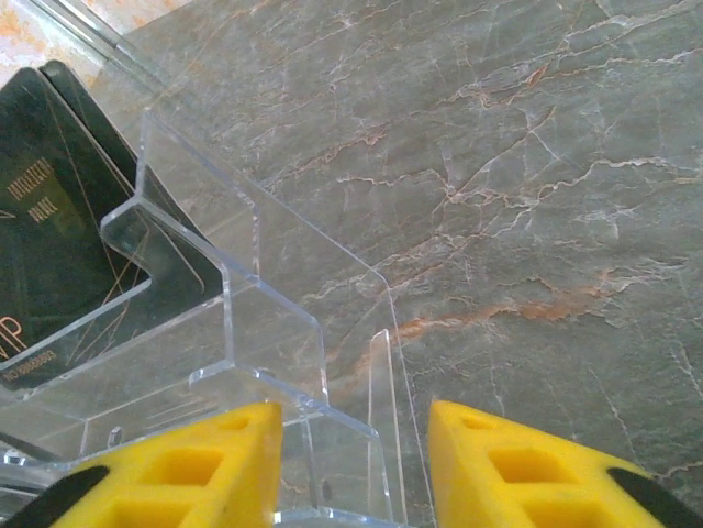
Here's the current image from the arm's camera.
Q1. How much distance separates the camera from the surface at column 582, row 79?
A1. approximately 14.5 centimetres

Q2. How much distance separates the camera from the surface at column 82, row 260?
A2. approximately 9.6 centimetres

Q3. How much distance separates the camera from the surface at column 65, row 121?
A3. approximately 8.2 centimetres

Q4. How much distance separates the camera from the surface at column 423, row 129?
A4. approximately 17.6 centimetres

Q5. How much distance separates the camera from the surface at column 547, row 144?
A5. approximately 14.3 centimetres

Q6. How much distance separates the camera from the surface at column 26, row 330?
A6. approximately 11.1 centimetres

